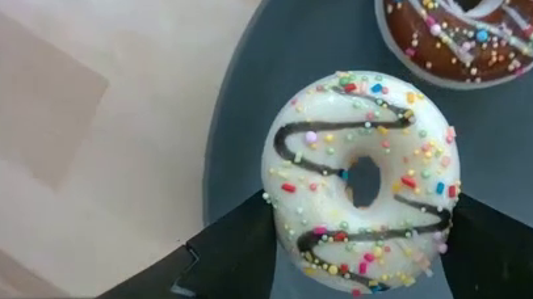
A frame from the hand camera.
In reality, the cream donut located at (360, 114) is 4.4 centimeters wide.
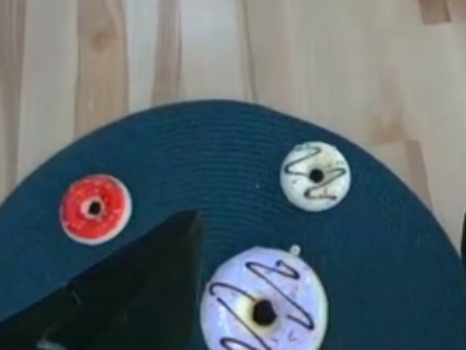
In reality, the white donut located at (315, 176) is 4.9 centimeters wide.
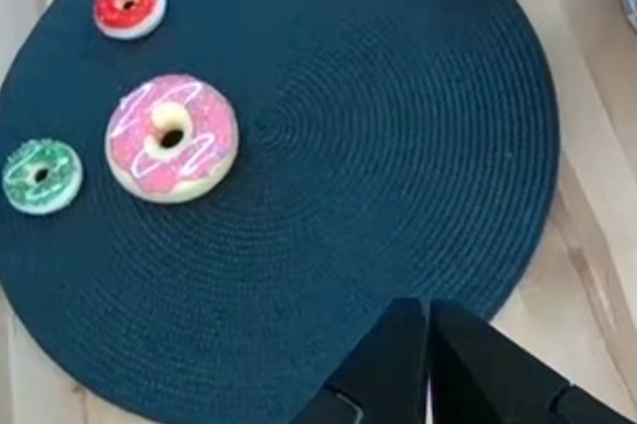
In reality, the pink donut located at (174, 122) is 8.1 centimeters wide.
